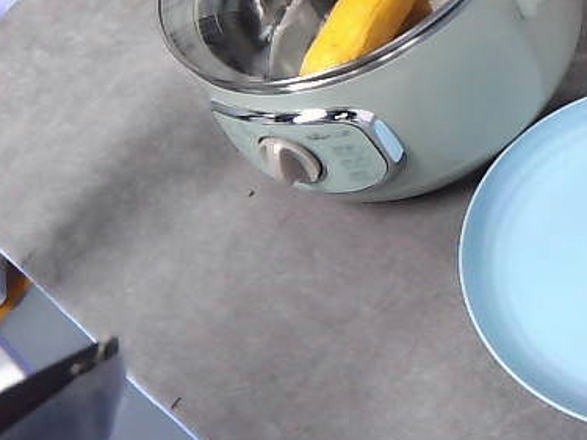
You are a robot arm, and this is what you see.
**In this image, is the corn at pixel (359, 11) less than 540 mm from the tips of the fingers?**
yes

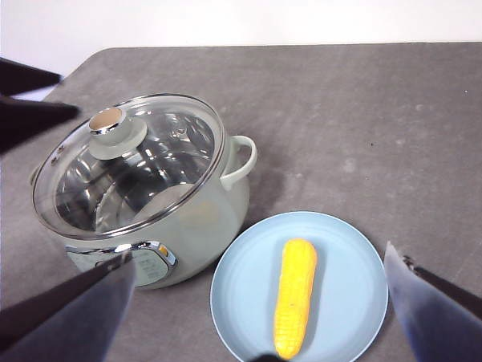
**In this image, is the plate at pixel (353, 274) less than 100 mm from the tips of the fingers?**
no

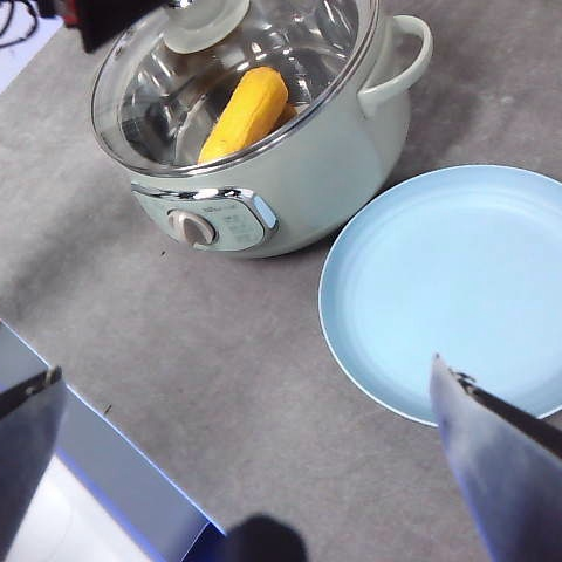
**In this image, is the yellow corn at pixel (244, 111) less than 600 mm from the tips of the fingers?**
yes

